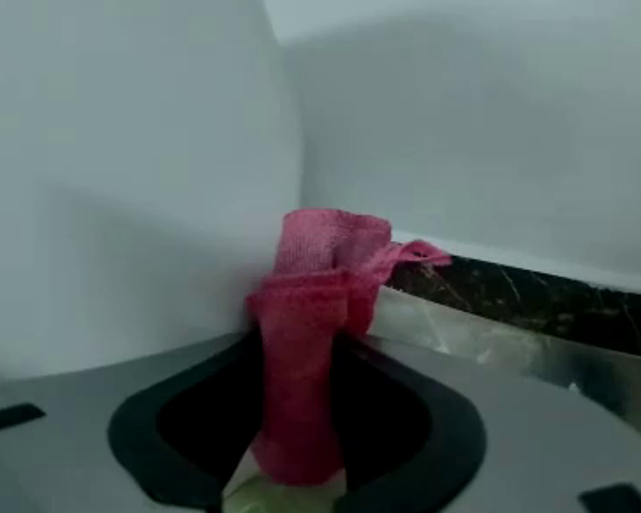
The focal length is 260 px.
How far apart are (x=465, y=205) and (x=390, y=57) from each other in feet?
0.500

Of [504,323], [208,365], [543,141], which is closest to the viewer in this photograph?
[208,365]

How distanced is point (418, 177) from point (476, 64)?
11.8 centimetres

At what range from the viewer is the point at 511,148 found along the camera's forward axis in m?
0.176

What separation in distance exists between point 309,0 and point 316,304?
0.837ft

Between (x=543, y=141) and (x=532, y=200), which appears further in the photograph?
(x=532, y=200)

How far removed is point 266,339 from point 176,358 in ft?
0.106

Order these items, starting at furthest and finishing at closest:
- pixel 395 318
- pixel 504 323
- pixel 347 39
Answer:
pixel 395 318, pixel 504 323, pixel 347 39

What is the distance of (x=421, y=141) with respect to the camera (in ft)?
0.722

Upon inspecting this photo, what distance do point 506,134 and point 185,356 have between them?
0.242 metres

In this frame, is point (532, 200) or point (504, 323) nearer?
point (532, 200)

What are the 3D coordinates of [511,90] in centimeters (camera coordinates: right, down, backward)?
(14.0, -11.2, -14.6)

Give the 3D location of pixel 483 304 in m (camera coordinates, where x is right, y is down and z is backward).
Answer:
(0.192, 0.061, -0.296)

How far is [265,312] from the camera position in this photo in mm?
98

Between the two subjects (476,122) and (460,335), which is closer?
(476,122)

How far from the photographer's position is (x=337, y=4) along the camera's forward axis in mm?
164

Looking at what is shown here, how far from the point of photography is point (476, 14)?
121 millimetres

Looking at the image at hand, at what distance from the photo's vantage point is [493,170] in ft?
0.646

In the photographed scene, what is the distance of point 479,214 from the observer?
23.4cm

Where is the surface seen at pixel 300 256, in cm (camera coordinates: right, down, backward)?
(-0.8, 0.0, -10.1)

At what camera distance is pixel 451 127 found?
0.195m

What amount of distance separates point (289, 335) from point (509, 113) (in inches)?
8.28

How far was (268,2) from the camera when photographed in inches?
7.45
